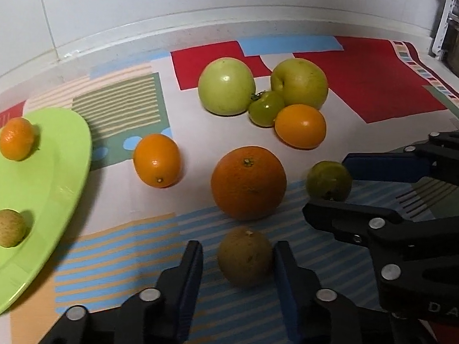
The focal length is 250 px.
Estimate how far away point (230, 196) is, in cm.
12.8
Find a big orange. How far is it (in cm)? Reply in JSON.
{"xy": [248, 181], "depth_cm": 12.6}
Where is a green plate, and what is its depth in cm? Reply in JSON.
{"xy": [67, 160], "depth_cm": 16.0}
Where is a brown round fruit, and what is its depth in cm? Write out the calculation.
Pixel: (246, 255)
Endpoints: (236, 287), (252, 229)
Apparent size = √((252 - 236)² + (287 - 229)²) = 60 px
Real size ≈ 2.8 cm
Depth = focal length × real size / apparent size = 250 × 2.8 / 60 = 11.7 cm
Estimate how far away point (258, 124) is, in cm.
19.5
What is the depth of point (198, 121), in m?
0.206
